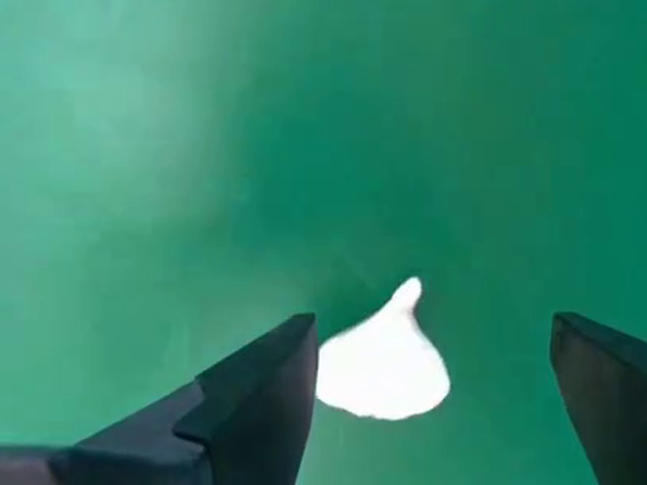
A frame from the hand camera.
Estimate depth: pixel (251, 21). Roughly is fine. 13 cm
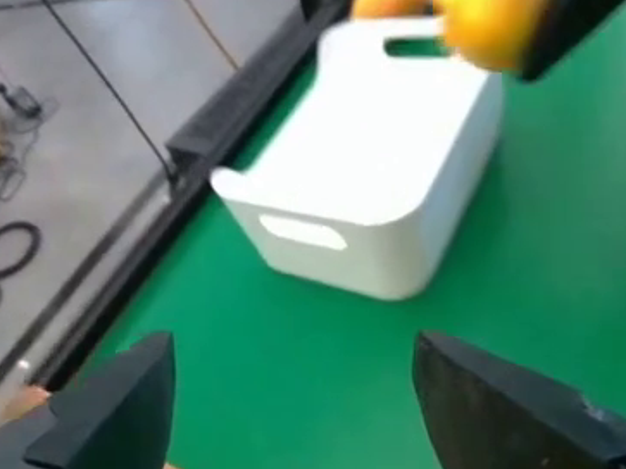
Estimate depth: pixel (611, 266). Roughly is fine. 34 cm
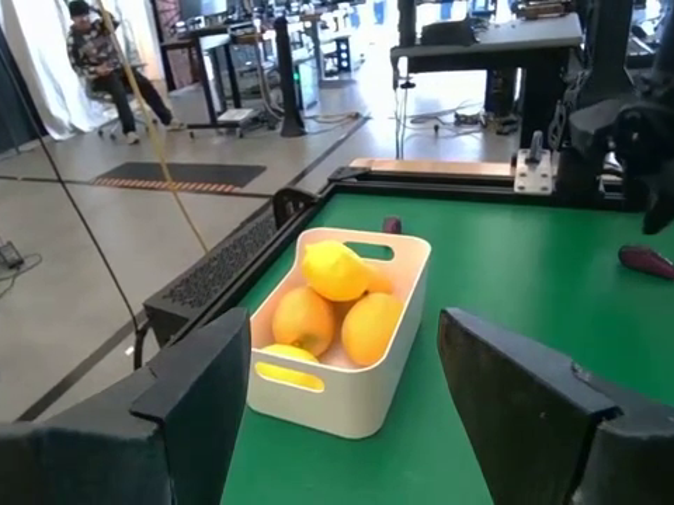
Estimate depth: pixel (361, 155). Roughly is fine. 335 cm
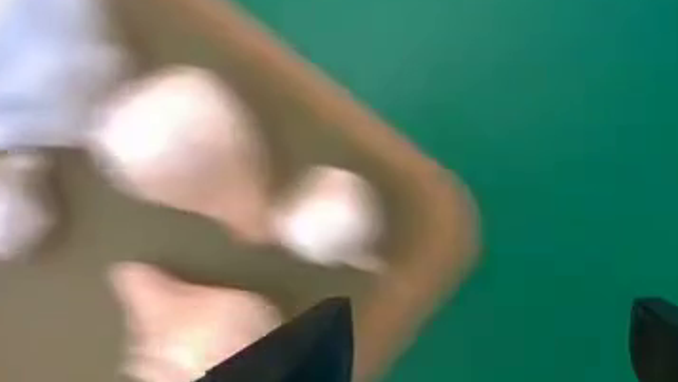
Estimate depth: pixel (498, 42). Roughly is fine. 23 cm
